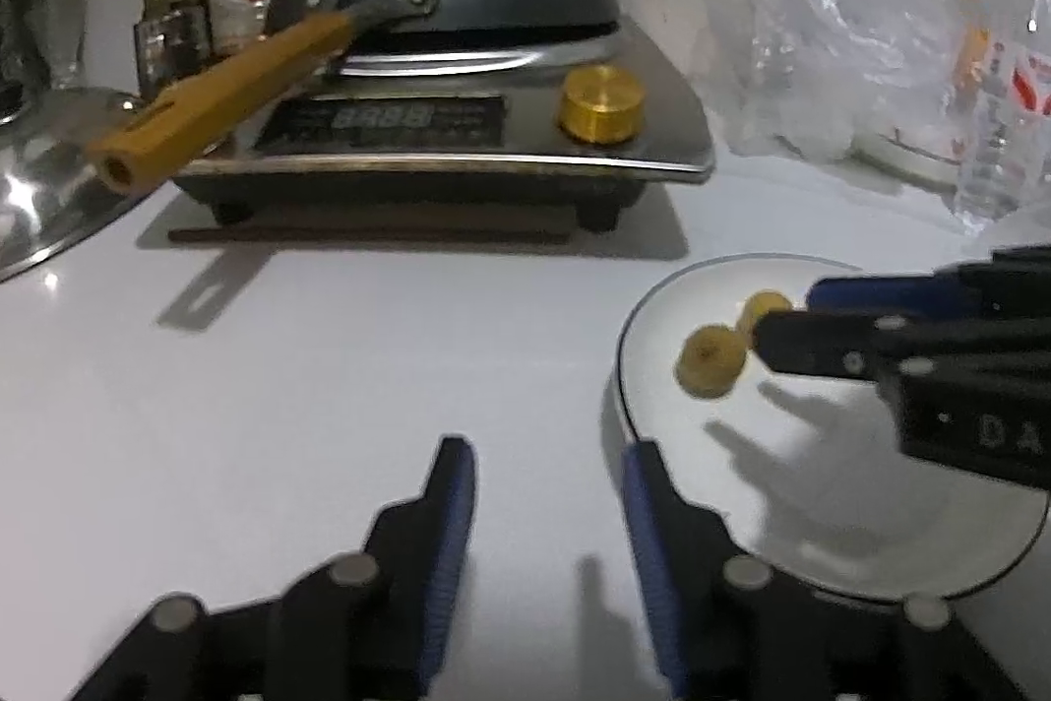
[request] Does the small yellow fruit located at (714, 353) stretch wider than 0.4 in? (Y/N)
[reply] Y.
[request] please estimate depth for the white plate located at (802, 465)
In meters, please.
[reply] 0.198 m.
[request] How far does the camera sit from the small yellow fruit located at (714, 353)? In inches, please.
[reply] 8.1 in.
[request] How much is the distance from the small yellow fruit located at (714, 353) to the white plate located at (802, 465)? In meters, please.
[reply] 0.053 m.
